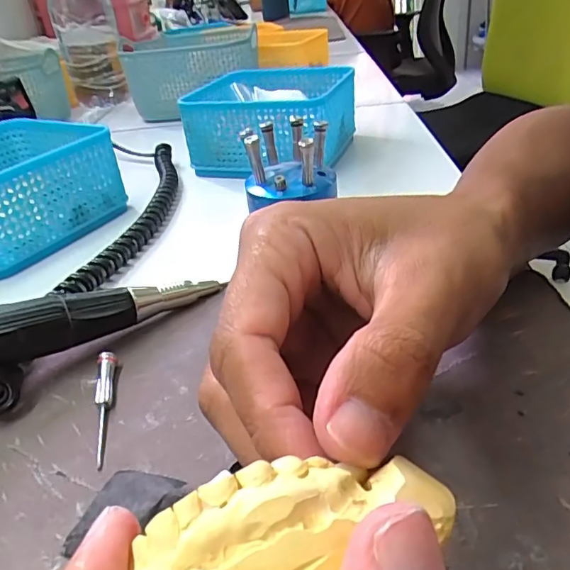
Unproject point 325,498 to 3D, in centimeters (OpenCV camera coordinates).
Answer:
(0.7, 3.7, 8.9)

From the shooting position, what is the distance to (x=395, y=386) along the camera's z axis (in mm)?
111

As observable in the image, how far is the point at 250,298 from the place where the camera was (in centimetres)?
13.2

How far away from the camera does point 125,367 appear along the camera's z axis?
241 mm

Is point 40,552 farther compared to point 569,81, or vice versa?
point 569,81

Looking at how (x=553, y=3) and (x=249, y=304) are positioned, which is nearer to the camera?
(x=249, y=304)

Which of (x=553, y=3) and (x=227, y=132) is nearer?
(x=227, y=132)

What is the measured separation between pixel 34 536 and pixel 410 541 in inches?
5.79

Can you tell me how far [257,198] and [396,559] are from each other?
10.28 inches

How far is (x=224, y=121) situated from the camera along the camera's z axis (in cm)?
41.1

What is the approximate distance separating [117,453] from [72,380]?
0.06 metres

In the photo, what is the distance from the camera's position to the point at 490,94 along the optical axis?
155.8cm

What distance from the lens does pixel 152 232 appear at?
358 millimetres

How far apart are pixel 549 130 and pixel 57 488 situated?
32.3 centimetres

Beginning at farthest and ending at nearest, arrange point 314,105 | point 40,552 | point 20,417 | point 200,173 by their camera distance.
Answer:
1. point 200,173
2. point 314,105
3. point 20,417
4. point 40,552

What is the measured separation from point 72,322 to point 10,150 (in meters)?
0.28

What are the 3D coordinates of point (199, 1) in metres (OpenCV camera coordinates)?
(-0.278, -0.925, 1.663)

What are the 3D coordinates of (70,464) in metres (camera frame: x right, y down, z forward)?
(-0.082, 0.068, 0.195)

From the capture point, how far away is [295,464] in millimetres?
95

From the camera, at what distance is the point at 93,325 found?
0.787 ft

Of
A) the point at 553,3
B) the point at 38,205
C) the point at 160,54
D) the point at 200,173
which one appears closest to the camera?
the point at 38,205

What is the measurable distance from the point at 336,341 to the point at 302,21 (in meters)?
1.57

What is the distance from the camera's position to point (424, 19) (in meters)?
1.93
